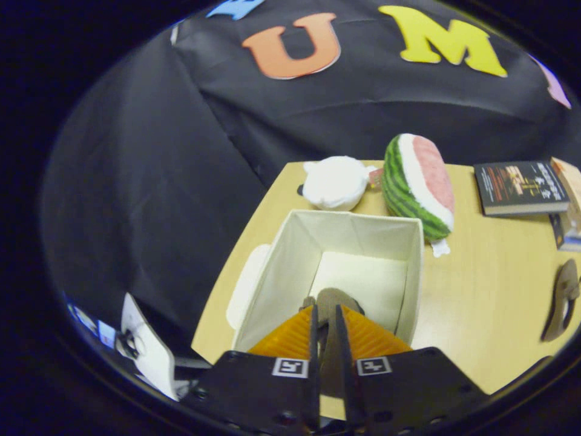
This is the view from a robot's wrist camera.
<question>What's the depth of the spot at (246, 189) in this frame?
A: 462 millimetres
B: 230 millimetres
C: 928 millimetres
D: 114 millimetres</question>
<answer>C</answer>
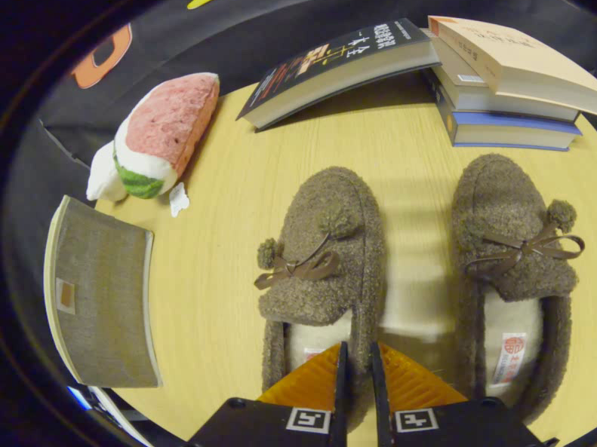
<question>What's the depth of the spot at (186, 345) in this frame?
A: 228 millimetres
B: 361 millimetres</question>
<answer>A</answer>
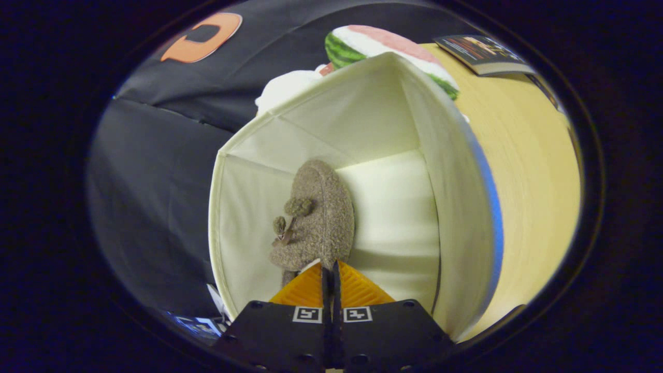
<question>What's the depth of the spot at (271, 91) in this frame?
A: 241 millimetres
B: 404 millimetres</question>
<answer>A</answer>
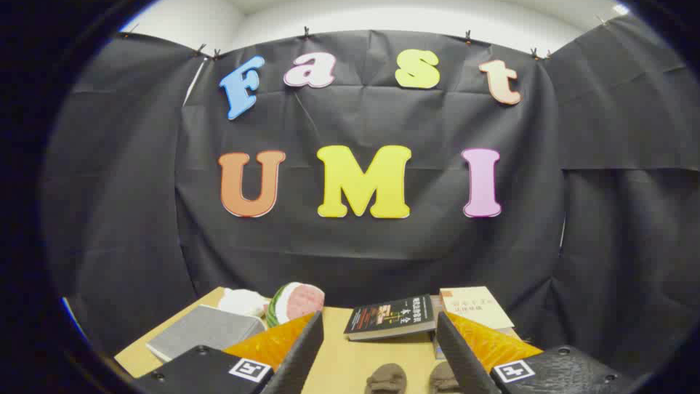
<question>What's the depth of the spot at (566, 111) in this frame?
A: 633 millimetres
B: 1245 millimetres
C: 322 millimetres
D: 2448 millimetres</question>
<answer>A</answer>
